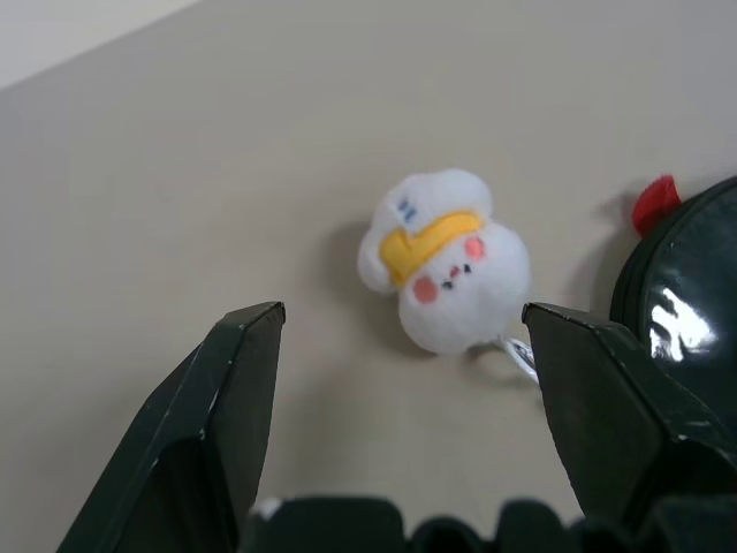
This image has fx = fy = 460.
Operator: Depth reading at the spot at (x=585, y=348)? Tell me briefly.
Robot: Relative to the camera, the spot at (x=585, y=348) sits at a depth of 0.077 m.
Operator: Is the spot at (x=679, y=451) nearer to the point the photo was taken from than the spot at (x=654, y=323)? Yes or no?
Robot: yes
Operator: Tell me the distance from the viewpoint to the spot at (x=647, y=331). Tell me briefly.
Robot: From the viewpoint of this photo, the spot at (x=647, y=331) is 0.157 m away.
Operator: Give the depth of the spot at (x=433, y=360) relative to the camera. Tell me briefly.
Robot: The spot at (x=433, y=360) sits 0.171 m from the camera.
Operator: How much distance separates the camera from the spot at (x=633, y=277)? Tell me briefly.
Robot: The estimated depth of the spot at (x=633, y=277) from the camera is 0.172 m.
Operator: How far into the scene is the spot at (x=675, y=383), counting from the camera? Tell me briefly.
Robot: In camera coordinates, the spot at (x=675, y=383) has a depth of 0.066 m.
